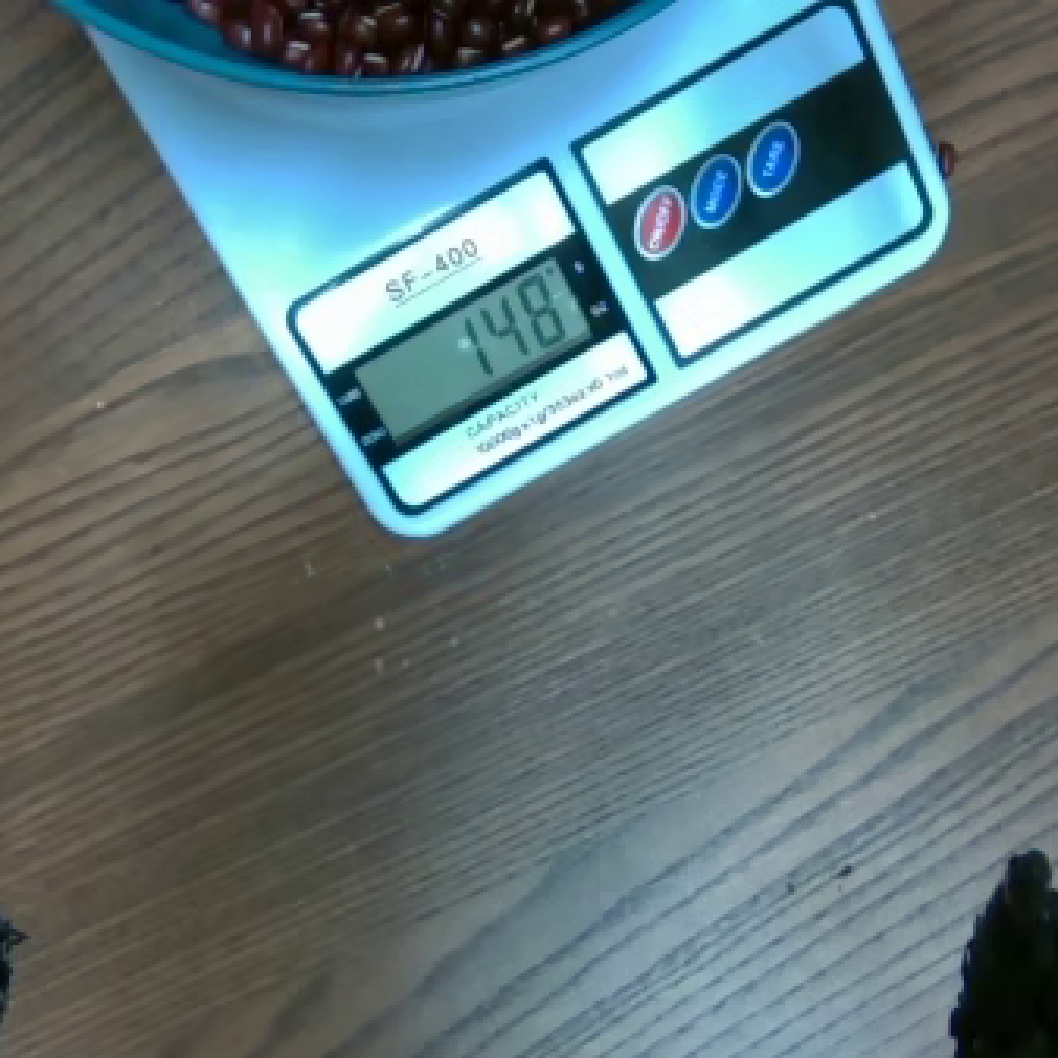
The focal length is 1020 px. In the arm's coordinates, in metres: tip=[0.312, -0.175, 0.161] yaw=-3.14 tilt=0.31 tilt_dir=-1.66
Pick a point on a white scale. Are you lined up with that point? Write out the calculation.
White scale: at (522, 249)
Spot straight below the gripper: (482, 603)
Gap right in the picture ≈ 0.008 m
Gap up in the picture ≈ 0.085 m
Picture right, in the arm's axes = (cos(yaw), sin(yaw)) = (cos(-3.14), sin(-3.14)) = (-1.000, -0.002)
Picture up, in the arm's axes = (-sin(yaw), cos(yaw)) = (0.002, -1.000)
Move = gap right × picture right + gap up × picture up = 0.008 × (-1.000, -0.002) + 0.085 × (0.002, -1.000) = (-0.008, -0.085) m
New position = tip + move = (0.312, -0.175) + (-0.008, -0.085) = (0.304, -0.260) m
Distance to move = √((-0.008)² + (-0.085)²) = 0.085 m
Lined up (within 0.02 m)? 0.085 ≥ 0.02, so no
